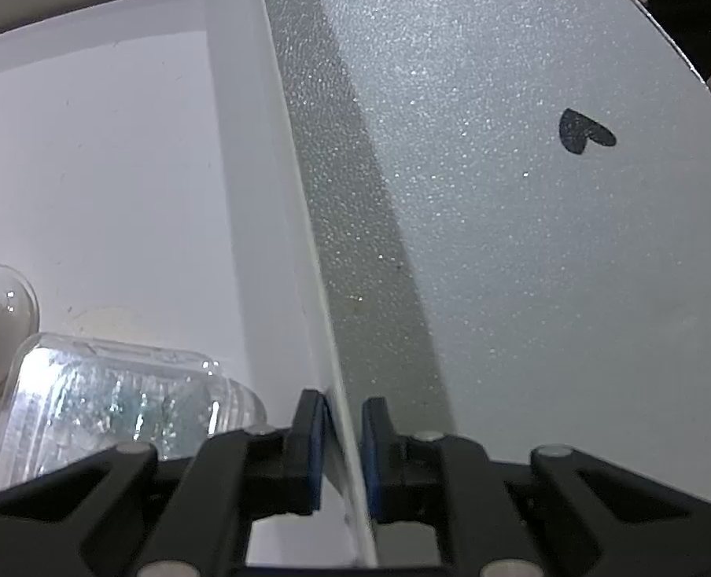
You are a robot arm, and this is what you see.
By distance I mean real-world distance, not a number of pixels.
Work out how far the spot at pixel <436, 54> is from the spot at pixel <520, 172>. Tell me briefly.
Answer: Straight line: 77 mm.
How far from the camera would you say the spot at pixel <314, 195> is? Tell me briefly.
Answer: 214 mm from the camera.
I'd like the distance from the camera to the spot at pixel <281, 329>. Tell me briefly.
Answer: 187 mm or so.
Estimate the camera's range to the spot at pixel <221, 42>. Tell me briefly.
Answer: The depth is 258 mm.
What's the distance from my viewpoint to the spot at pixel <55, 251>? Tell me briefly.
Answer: 200 mm, roughly.
